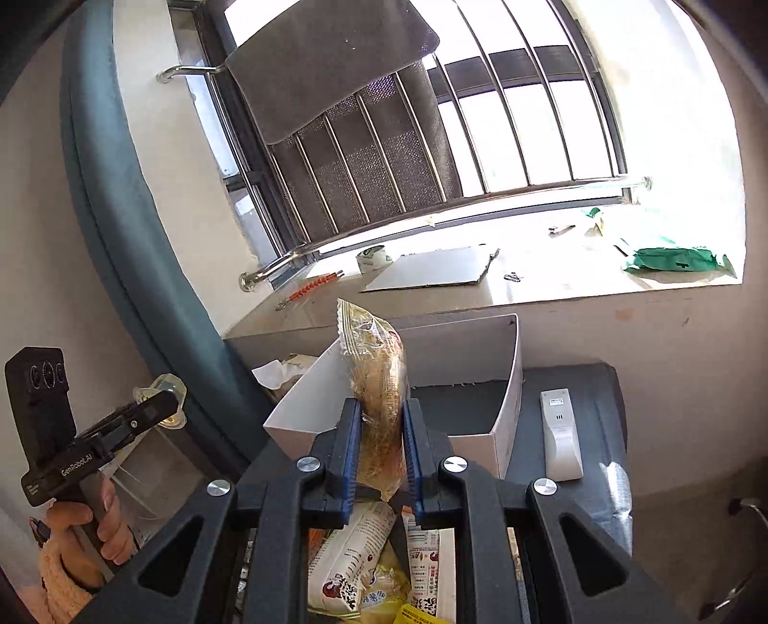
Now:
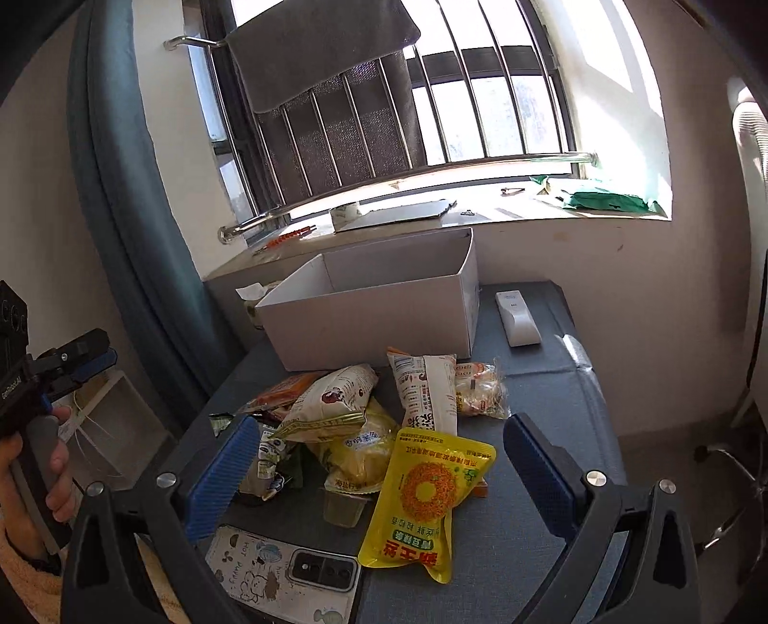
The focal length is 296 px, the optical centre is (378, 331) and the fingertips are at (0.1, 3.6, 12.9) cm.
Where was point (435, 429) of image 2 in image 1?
[436, 614]
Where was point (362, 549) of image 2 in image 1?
out of view
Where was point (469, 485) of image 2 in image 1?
out of view
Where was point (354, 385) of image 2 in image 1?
[362, 557]
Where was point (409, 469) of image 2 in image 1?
out of view
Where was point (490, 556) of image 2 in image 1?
out of view
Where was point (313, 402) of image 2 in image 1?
[314, 589]
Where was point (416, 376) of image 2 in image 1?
[427, 554]
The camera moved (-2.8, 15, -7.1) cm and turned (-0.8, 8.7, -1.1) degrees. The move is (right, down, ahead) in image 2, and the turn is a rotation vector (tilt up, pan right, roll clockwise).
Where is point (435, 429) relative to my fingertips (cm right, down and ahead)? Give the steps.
Same point in image 1: (436, 614)
Lens distortion: too large to triangulate
Depth by eye ≈ 23.6 cm
Right of the camera ≈ 4.8 cm
Down from the camera ≈ 8.2 cm
From the fingertips = (right, down, depth) - fingertips = (4.8, 8.2, 23.6) - (0.1, 3.6, 12.9) = (4.7, 4.6, 10.7) cm
If I closed now, would that point be between the fingertips? no
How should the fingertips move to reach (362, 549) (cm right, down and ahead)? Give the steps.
Same point in image 1: out of view, so can't triangulate
Depth by eye ≈ 19.3 cm
Right of the camera ≈ -1.3 cm
Down from the camera ≈ 17.8 cm
From the fingertips = (right, down, depth) - fingertips = (-1.3, 17.8, 19.3) - (0.1, 3.6, 12.9) = (-1.4, 14.2, 6.4) cm
If I closed now, would that point be between the fingertips? no
